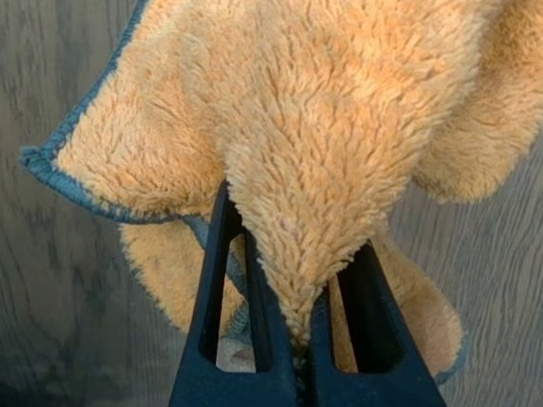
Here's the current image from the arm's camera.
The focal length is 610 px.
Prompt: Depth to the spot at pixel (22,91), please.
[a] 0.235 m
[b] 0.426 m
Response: [b]

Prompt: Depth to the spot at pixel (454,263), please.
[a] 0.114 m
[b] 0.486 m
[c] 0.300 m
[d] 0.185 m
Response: [b]

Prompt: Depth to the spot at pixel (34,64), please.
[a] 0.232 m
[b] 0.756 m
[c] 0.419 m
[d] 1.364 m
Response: [c]

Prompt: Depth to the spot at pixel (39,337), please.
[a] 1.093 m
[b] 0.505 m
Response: [b]

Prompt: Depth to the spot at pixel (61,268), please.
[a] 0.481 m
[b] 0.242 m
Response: [a]

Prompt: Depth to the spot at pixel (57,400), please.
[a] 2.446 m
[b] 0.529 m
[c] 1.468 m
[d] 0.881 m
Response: [b]

